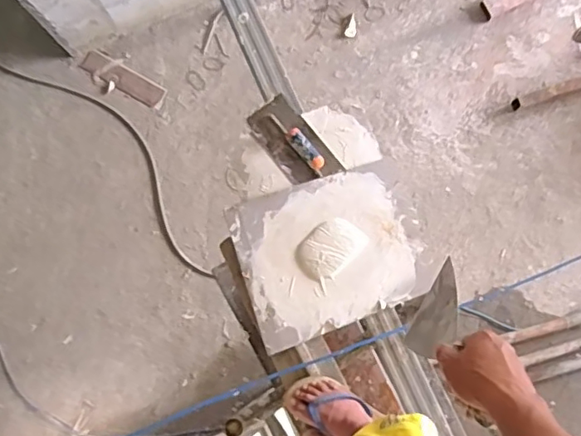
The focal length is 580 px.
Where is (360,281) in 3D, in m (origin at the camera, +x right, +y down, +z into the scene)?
(0.170, 0.153, 1.387)

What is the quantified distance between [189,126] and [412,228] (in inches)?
68.60

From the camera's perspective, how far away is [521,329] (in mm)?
2534

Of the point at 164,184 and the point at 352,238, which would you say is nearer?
the point at 352,238

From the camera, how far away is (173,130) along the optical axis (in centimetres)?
288.8

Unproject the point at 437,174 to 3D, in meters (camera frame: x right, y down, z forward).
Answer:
(0.718, -0.210, 2.790)

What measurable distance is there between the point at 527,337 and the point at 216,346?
1411 mm

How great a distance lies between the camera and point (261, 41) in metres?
1.583

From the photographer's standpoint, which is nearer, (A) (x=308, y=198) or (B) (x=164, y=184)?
(A) (x=308, y=198)

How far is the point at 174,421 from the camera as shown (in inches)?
102.84

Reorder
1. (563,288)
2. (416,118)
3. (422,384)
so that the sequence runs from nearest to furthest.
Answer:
(422,384) < (563,288) < (416,118)

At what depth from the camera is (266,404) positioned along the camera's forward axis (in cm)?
140.8

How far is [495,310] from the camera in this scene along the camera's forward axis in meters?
2.604

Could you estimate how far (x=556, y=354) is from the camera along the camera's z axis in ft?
8.130

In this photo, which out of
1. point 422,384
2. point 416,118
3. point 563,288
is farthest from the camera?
point 416,118

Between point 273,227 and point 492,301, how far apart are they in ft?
5.264

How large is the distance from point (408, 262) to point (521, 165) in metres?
1.607

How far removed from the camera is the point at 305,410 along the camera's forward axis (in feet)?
4.309

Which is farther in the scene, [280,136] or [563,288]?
[563,288]

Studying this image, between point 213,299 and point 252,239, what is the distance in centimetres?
130.5

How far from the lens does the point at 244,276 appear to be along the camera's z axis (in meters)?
1.405

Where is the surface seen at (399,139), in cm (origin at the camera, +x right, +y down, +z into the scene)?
(53.8, -38.3, 283.9)

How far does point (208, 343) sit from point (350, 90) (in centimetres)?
140.2
